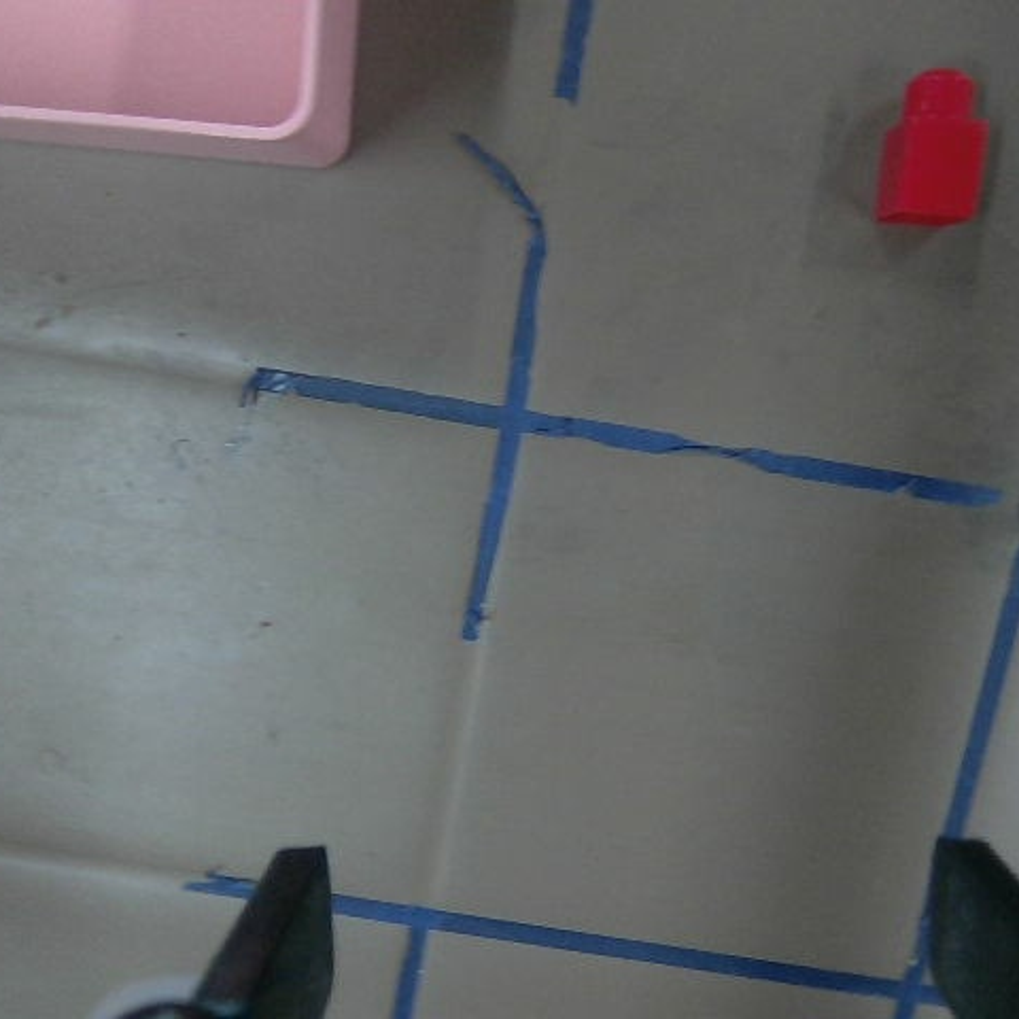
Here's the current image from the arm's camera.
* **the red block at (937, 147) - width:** 38 millimetres
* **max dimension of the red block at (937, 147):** 60 millimetres
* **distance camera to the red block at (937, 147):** 388 millimetres
